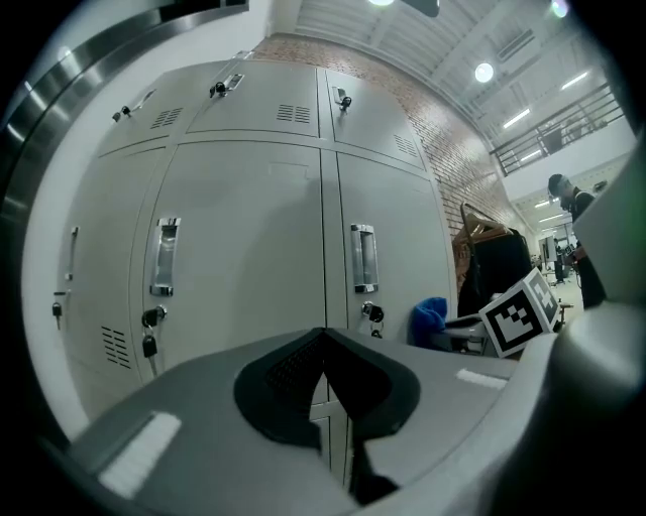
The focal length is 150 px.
What's the camera's distance to the point at (193, 246) (cm)? Answer in a sentence.

The range from the camera to the point at (193, 246) is 16.5 cm.

The point at (403, 285) from the point at (343, 219), distance (cm)? Answer in a sentence.

The actual distance between the point at (403, 285) and the point at (343, 219) is close to 15.2 cm.

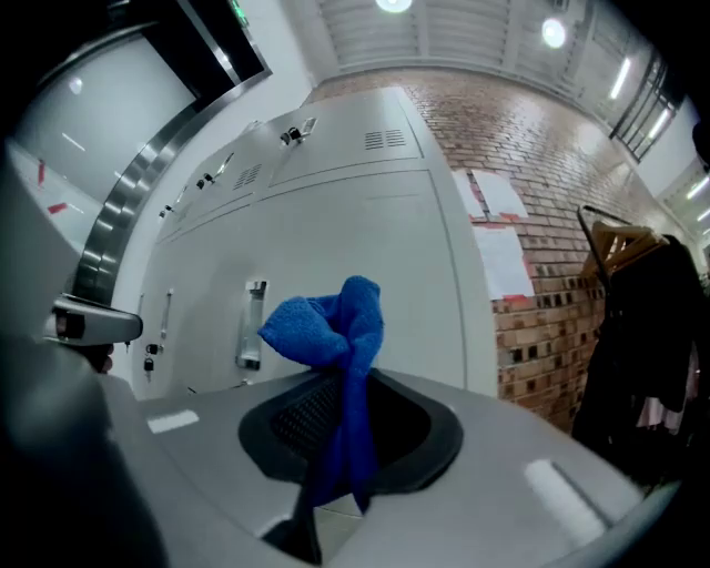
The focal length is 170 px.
What's the camera's distance to the point at (236, 193) (cm)? Answer in a sentence.

The range from the camera to the point at (236, 193) is 28.0 cm.

The point at (418, 250) from the point at (422, 148), distance (cm)? Answer in a sentence.

The actual distance between the point at (418, 250) and the point at (422, 148) is close to 18.5 cm.

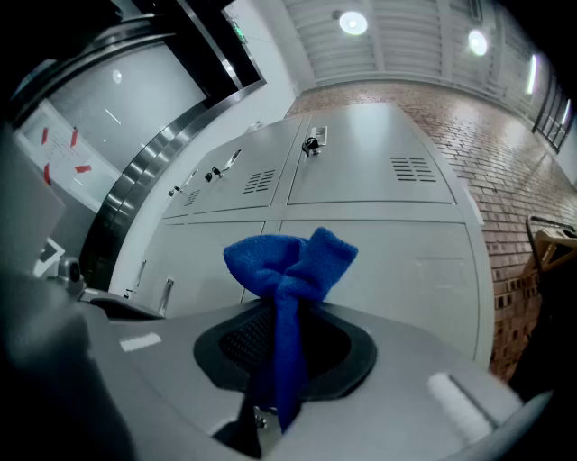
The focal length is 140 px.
What's the camera's distance to the point at (299, 116) (cm)? Answer in a sentence.

The range from the camera to the point at (299, 116) is 42.2 cm.

The point at (292, 142) from the point at (299, 116), distance (cm)? Answer in a sentence.

The actual distance between the point at (292, 142) and the point at (299, 116) is close to 21.9 cm.

